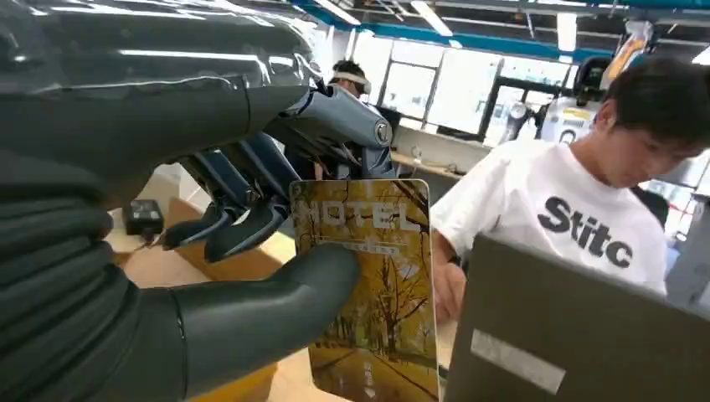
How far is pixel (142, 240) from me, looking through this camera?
556mm
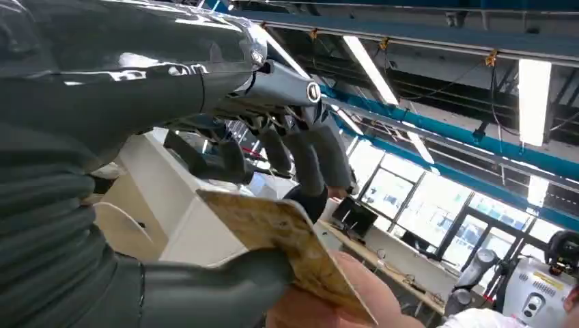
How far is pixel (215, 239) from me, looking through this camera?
518mm
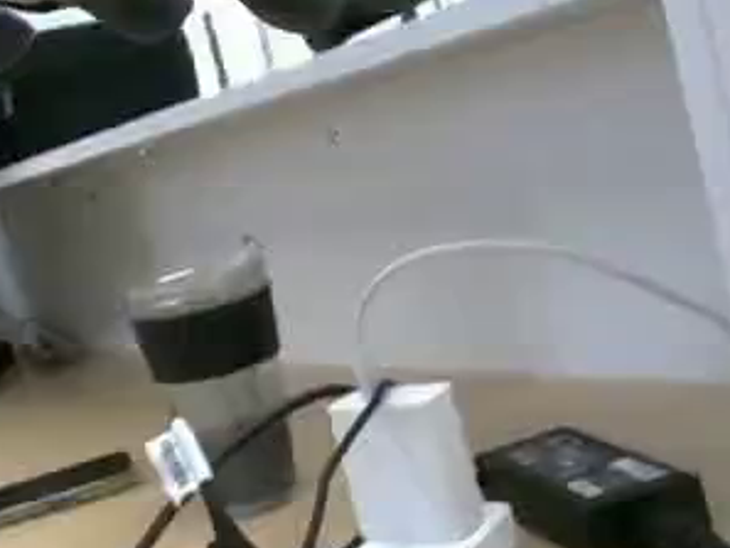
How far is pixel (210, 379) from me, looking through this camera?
572mm
